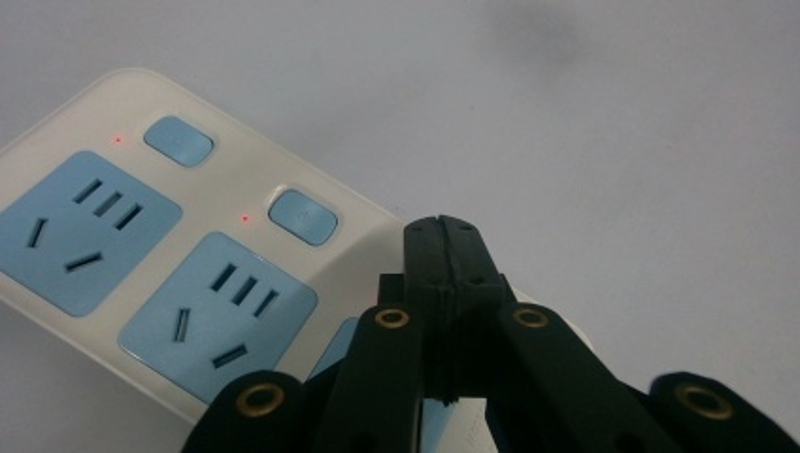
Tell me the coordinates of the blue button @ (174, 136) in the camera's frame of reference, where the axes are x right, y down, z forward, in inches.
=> -2.5, -1.0, 4.5
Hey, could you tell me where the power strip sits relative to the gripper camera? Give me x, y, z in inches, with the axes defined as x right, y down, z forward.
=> -2.0, 0.3, 4.0
